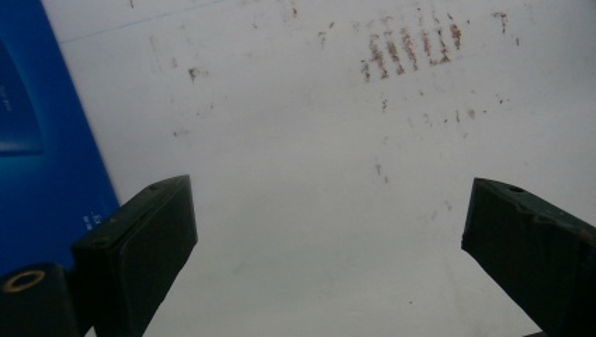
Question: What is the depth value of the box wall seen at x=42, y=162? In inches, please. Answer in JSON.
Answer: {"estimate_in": 6.3}

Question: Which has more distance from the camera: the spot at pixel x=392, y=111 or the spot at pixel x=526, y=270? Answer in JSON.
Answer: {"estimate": "spot at pixel x=392, y=111"}

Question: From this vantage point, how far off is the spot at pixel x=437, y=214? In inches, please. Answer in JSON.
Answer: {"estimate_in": 8.9}

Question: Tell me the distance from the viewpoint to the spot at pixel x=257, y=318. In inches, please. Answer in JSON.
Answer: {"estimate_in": 9.2}

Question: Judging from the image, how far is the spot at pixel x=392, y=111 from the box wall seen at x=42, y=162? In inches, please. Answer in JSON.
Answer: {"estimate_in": 8.3}

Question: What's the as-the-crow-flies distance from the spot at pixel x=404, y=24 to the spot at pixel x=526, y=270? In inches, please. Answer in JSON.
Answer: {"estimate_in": 7.2}

